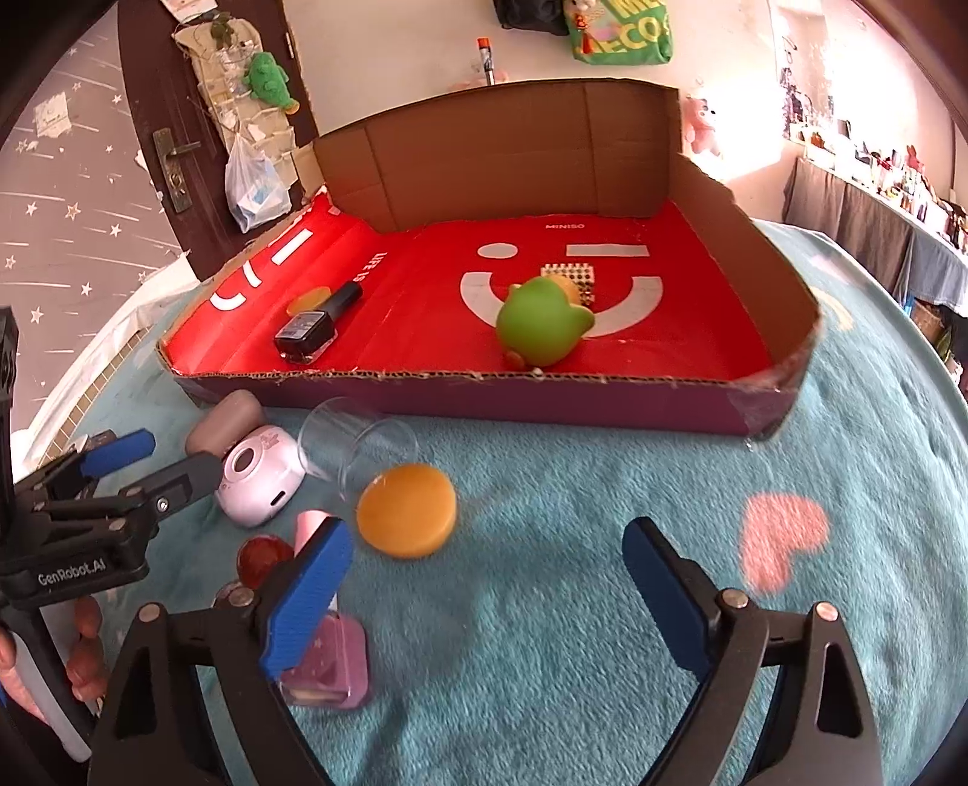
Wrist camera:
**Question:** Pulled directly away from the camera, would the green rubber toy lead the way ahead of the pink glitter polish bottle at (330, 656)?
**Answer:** Yes.

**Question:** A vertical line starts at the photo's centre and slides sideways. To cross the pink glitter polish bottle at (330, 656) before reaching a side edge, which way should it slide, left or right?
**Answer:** Left.

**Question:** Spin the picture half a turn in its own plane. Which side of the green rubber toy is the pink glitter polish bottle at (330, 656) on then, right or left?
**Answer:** Right.

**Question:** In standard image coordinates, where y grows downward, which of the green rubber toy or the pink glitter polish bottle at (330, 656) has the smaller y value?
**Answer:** The green rubber toy.

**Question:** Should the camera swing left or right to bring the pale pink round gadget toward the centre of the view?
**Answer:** Left.

